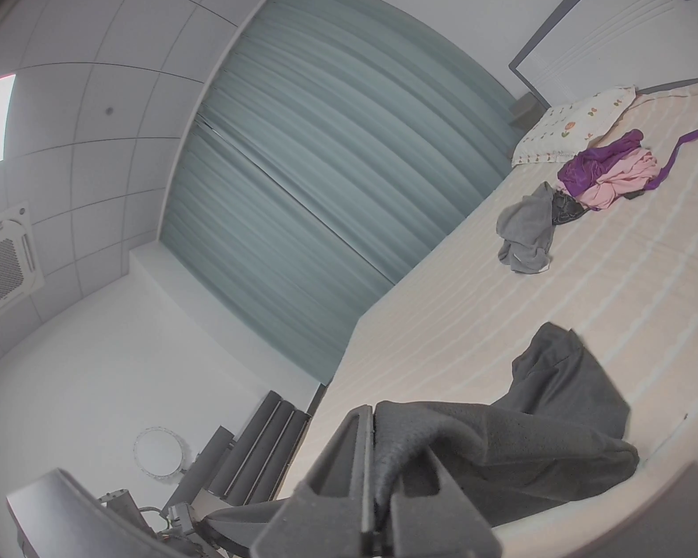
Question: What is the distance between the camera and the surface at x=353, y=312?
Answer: Approx. 2.15 meters.

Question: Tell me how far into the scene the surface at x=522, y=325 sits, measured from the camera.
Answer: Approx. 0.39 meters.

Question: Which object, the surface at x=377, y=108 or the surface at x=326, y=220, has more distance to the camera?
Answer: The surface at x=326, y=220.

